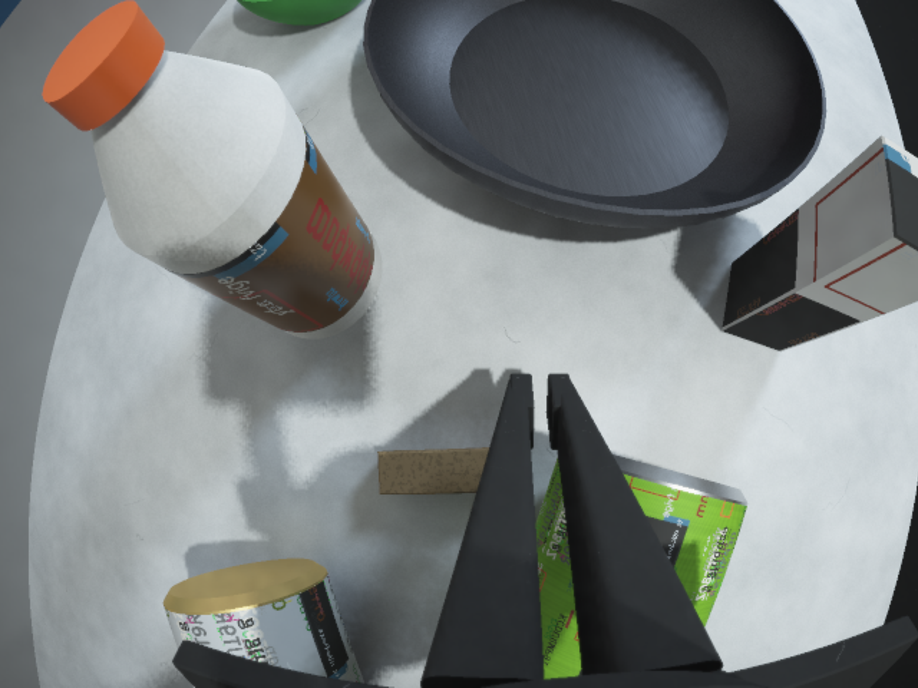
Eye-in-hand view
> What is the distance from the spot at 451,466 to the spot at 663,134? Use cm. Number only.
19.9
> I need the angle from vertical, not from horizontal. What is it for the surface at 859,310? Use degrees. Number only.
0
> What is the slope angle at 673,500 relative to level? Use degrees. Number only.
8
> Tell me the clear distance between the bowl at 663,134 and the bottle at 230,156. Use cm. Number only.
3.4
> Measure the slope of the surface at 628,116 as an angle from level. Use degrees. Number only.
0
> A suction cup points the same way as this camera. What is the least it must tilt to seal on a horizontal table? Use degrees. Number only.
12
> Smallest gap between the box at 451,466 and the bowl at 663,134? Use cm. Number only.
9.3
